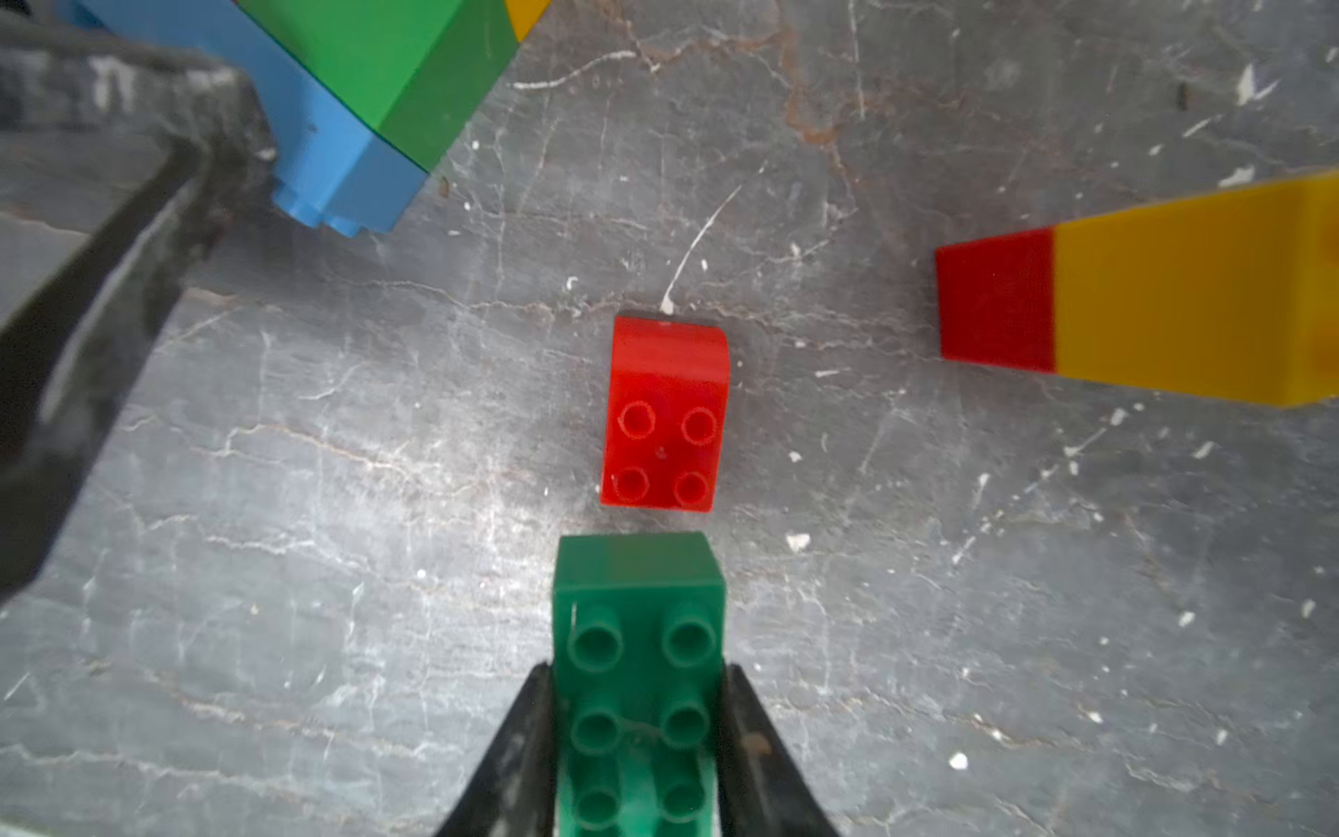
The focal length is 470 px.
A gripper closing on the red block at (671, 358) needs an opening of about 0.030 m.
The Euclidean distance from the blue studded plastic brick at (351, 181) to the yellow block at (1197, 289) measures 0.158 m.
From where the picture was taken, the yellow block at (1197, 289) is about 0.079 m away.
